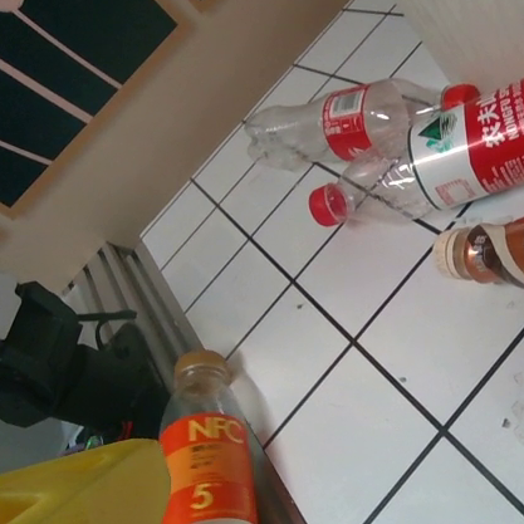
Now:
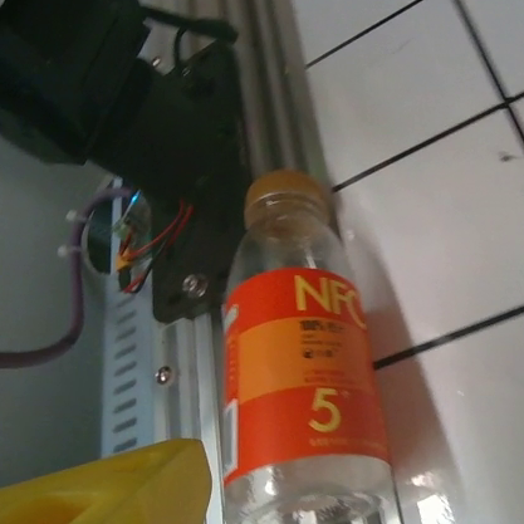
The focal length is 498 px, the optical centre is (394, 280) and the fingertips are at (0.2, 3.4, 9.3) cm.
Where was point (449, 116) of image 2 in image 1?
[267, 300]
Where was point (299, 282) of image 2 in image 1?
[192, 423]
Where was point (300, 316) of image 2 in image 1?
[191, 444]
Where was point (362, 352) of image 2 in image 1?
[236, 457]
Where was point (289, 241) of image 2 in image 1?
[202, 395]
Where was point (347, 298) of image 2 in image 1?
[225, 426]
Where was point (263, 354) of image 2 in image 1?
[175, 469]
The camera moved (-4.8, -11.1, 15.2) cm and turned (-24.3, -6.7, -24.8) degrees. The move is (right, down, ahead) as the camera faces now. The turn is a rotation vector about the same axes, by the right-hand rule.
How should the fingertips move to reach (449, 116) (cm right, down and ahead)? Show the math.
Same point in image 1: (267, 300)
Lens distortion: small
Corrected for the turn = (267, 300) rotated by (24.3, 6.7, 24.8) degrees = (369, 39)
Parallax in x = 369 - 449 = -80 px
Pixels from centre = 369 - 394 = -25 px
Depth = (focal length * move right - pixels from centre * move ahead) / parallax = (498 * (-4.8) - (-25) * 15.2) / (-80) = (-2390.4 - (-380)) / (-80) = -2010.4 / (-80) = 25.1 cm
Right of the camera = (x - centre x) * depth / focal length = (449 - 394) * 25.1 / 498 = 2.8 cm
Down from the camera = (y - centre y) * depth / focal length = (116 - 280) * 25.1 / 498 = -8.3 cm
From the fingertips = (right, down, depth) - fingertips = (2.8, -8.3, 25.1) - (0.2, 3.4, 9.3) = (2.6, -11.7, 15.8) cm
If I closed now, would that point be between the fingertips? no
